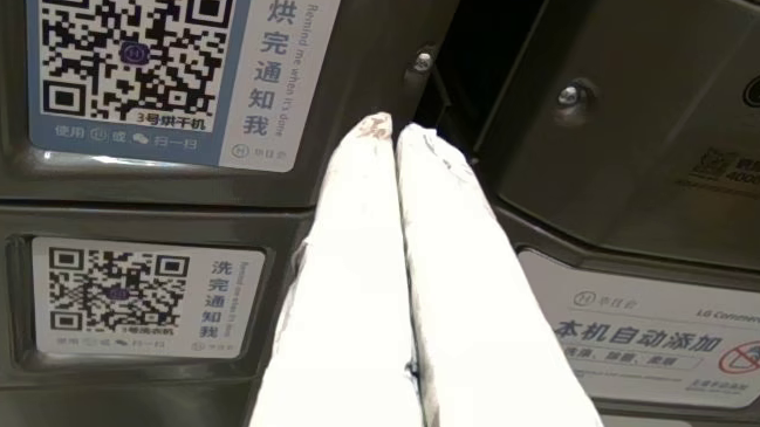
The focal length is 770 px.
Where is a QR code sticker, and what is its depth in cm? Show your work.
Position in the image: (138, 28)
Edge pixels: (40, 35), (225, 60)
Size in the image = √((225 - 40)² + (60 - 35)²) = 187 px
Actual size ≈ 6.1 cm
Distance from the camera = focal length × actual size / size in the image = 770 × 6.1 / 187 = 25.1 cm
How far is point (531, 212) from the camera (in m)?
0.36
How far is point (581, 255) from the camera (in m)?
0.36
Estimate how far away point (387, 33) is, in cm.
27.8
